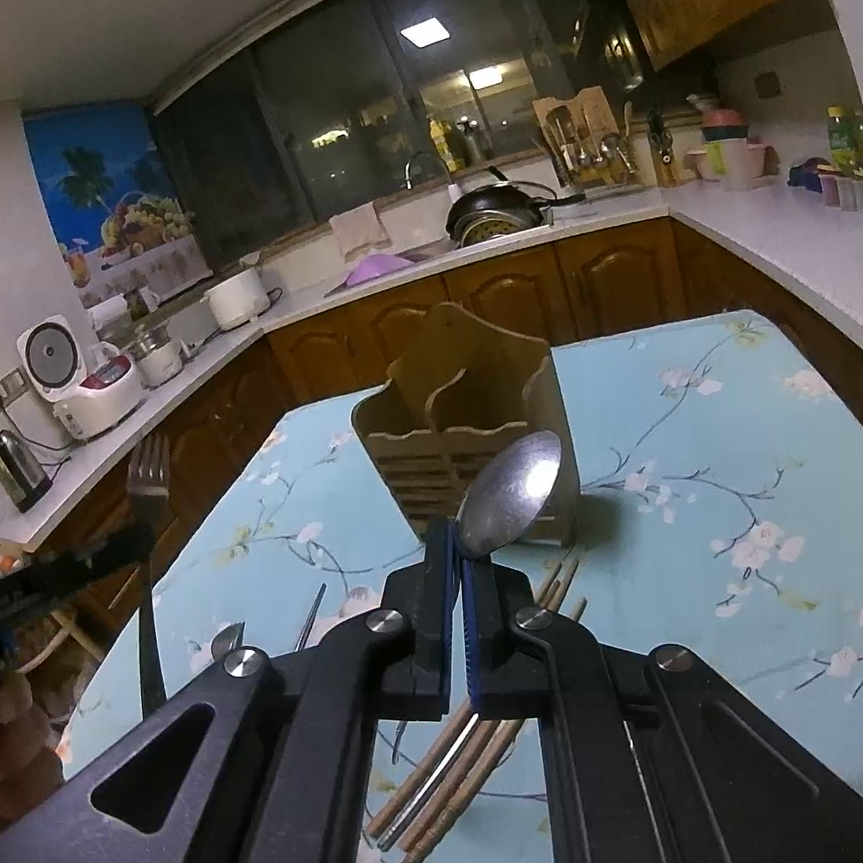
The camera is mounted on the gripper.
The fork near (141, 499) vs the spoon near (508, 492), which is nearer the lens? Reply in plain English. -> For the fork near (141, 499) versus the spoon near (508, 492), closer to the camera is the spoon.
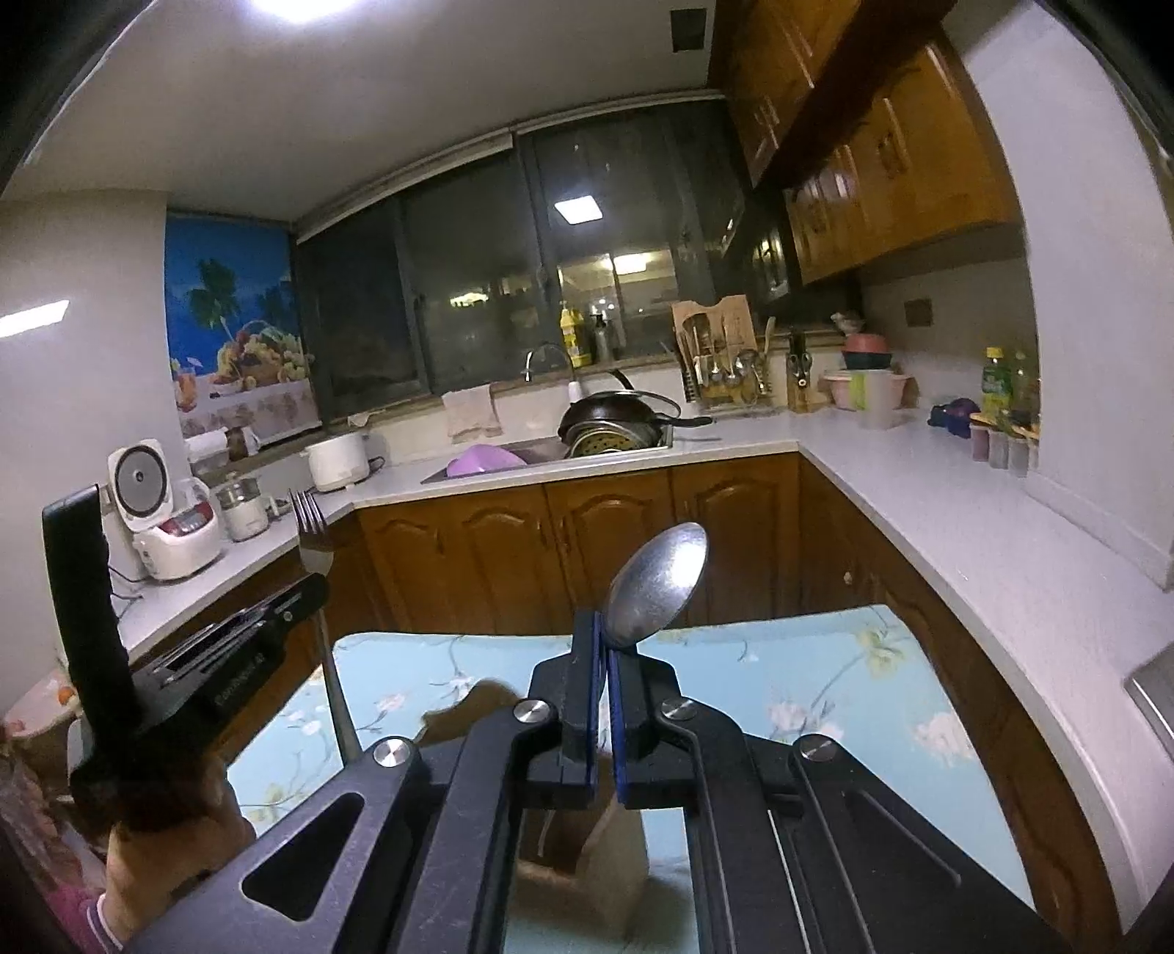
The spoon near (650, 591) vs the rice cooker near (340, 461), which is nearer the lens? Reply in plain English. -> For the spoon near (650, 591) versus the rice cooker near (340, 461), closer to the camera is the spoon.
